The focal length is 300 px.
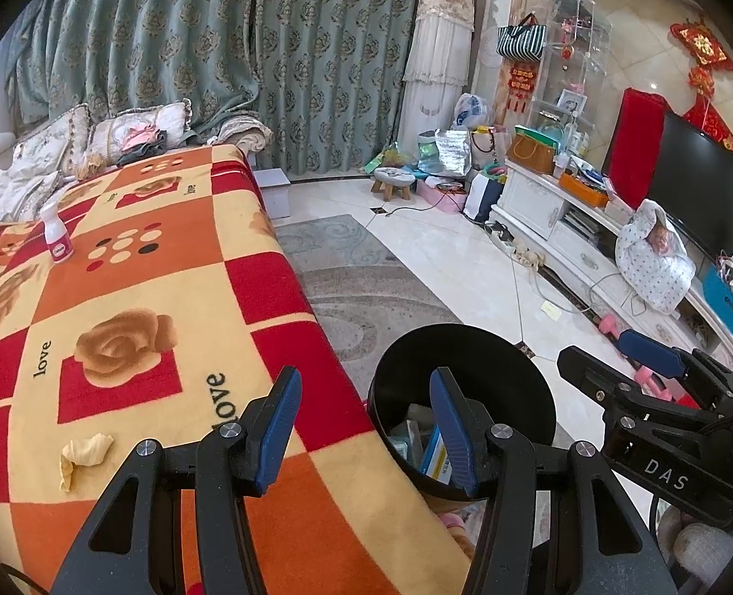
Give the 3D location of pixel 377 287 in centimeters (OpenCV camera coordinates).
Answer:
(4.2, -3.8, 112.4)

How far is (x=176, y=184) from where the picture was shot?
55.7cm

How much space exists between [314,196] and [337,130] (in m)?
0.668

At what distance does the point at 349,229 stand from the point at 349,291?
0.483 meters

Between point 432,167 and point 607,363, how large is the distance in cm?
158.6

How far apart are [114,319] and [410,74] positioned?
232.1 cm

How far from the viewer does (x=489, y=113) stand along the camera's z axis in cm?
164.7

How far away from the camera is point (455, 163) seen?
69.55 inches

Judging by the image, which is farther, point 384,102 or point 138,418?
point 384,102

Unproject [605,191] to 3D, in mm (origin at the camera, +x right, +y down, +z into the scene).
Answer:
(1142, -512, 1015)

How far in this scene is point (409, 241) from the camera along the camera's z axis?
4.703ft

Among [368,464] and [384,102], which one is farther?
[384,102]

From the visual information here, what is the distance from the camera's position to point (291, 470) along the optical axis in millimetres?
181

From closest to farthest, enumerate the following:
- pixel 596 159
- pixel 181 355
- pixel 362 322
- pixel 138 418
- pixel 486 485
pixel 486 485 < pixel 138 418 < pixel 181 355 < pixel 362 322 < pixel 596 159

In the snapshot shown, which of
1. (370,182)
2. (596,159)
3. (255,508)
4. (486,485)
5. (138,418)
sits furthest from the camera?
(370,182)

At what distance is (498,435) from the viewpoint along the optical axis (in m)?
0.074

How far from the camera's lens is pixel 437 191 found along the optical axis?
175.3 centimetres

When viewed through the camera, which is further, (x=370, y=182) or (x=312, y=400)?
(x=370, y=182)

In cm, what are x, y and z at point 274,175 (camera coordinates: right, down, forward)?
(-49.6, -66.1, 146.2)

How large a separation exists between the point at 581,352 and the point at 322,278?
104.7 centimetres

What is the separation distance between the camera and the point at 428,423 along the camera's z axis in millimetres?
394

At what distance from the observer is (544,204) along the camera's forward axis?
51.53 inches

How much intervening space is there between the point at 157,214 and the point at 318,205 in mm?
1264
